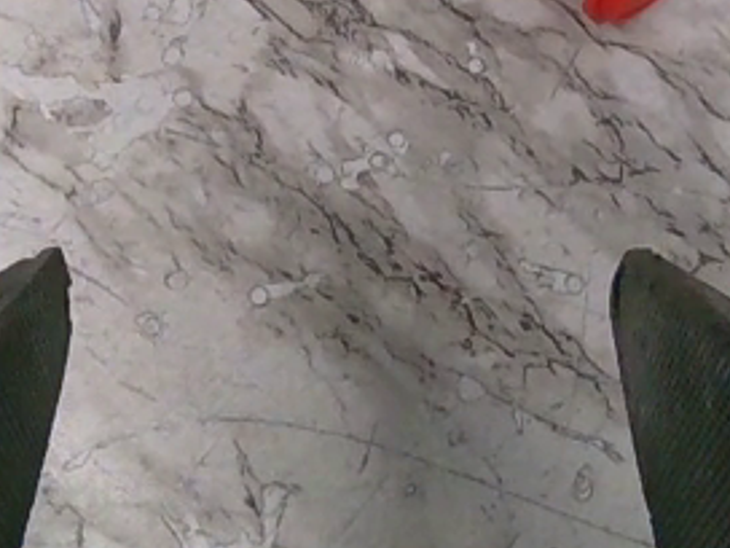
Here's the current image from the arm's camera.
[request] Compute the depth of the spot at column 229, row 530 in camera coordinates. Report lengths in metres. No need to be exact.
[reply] 0.25
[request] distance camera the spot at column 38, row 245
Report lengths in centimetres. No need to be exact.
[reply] 25
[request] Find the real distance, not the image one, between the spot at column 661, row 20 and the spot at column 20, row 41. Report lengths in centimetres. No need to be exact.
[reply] 18
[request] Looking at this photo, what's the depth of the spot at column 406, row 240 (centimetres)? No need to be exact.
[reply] 27
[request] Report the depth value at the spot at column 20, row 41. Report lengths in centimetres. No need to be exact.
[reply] 26
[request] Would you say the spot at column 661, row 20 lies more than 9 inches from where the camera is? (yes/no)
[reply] Yes
